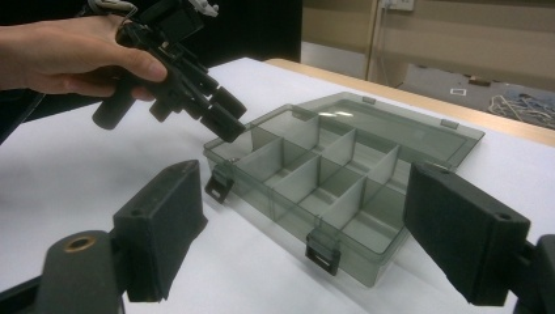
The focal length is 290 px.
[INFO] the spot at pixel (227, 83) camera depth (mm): 529
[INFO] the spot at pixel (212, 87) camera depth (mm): 317
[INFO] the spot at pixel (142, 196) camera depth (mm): 71
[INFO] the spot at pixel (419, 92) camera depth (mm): 2075
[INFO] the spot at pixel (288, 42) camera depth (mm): 1360
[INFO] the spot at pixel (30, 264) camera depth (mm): 227
